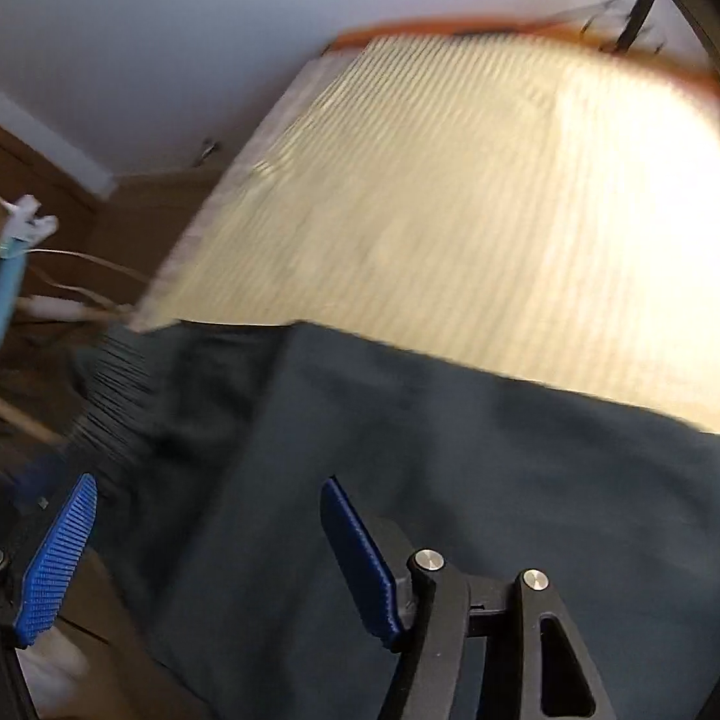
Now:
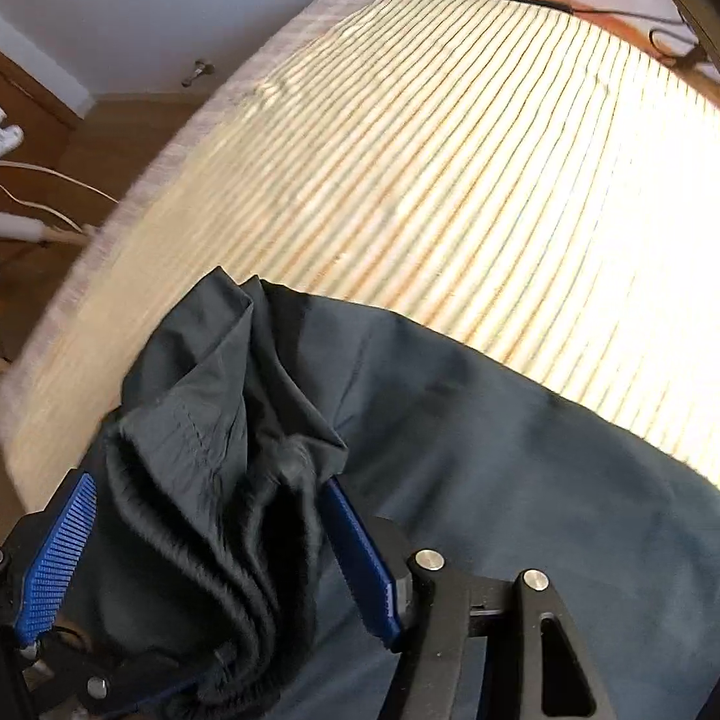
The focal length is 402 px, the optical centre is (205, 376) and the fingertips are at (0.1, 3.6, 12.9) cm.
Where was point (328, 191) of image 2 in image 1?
[317, 251]
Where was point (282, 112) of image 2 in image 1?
[278, 188]
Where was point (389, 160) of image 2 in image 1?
[365, 214]
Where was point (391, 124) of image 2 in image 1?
[367, 182]
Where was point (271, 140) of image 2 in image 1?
[270, 214]
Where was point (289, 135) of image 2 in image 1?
[285, 208]
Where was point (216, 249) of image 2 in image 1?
[233, 311]
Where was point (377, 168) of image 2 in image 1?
[355, 223]
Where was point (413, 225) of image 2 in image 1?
[385, 267]
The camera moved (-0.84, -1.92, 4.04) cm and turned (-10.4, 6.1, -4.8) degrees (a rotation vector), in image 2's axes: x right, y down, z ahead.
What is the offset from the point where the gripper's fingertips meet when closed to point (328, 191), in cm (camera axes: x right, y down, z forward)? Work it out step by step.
Same point in image 1: (317, 251)
Lens distortion: too large to triangulate
Estimated depth: about 18.2 cm
Right of the camera: about 6.3 cm
Down from the camera: about -9.4 cm
Offset = (right, down, depth) - fingertips = (6.3, -9.4, 18.2) - (0.1, 3.6, 12.9) = (6.2, -13.0, 5.3) cm
Between the fingers? no
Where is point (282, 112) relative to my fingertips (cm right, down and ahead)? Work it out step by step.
Same point in image 1: (278, 188)
Lens distortion: too large to triangulate
Estimated depth: about 21.7 cm
Right of the camera: about 5.0 cm
Down from the camera: about -17.2 cm
Offset = (right, down, depth) - fingertips = (5.0, -17.2, 21.7) - (0.1, 3.6, 12.9) = (4.9, -20.8, 8.8) cm
Between the fingers? no
